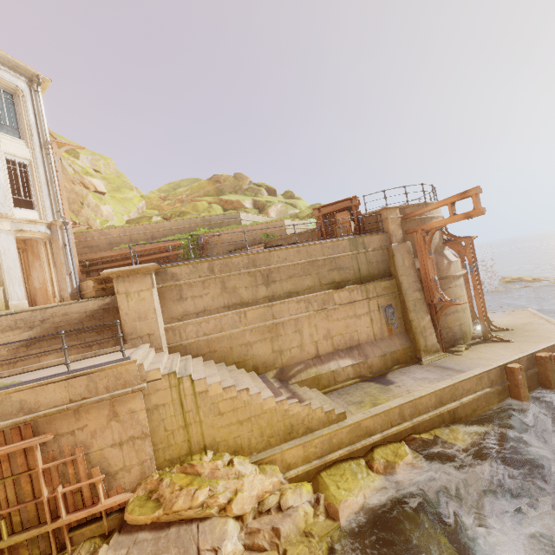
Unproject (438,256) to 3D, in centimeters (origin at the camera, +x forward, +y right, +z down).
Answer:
(1341, 777, -103)

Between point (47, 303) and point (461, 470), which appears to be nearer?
point (461, 470)

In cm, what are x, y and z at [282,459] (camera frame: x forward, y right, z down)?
(773, 13, 506)

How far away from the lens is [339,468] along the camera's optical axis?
799cm

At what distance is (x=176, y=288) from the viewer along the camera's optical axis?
10008mm

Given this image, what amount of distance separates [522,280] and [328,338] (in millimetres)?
37665

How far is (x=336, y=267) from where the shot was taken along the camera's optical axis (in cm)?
1202

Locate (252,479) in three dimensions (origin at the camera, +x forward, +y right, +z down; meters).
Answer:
(7.17, -0.64, 5.21)

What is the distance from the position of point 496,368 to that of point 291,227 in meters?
12.7

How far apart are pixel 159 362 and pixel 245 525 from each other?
4489 mm

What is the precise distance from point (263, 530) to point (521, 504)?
6.94 metres

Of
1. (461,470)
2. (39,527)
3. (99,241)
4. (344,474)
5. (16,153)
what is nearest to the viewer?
(39,527)

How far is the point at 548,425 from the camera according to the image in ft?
33.5

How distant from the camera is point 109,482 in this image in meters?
6.57

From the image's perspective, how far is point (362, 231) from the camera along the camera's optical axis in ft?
44.5

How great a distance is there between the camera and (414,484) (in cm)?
805

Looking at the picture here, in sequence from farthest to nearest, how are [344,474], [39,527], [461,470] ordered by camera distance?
[461,470] → [344,474] → [39,527]

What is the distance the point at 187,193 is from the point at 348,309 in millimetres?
24815

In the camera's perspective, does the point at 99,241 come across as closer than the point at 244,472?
No

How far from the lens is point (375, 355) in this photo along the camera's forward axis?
38.2 feet

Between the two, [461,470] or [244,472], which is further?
[461,470]

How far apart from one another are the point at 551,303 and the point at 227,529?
34.4m

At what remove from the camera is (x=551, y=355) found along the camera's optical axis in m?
10.7
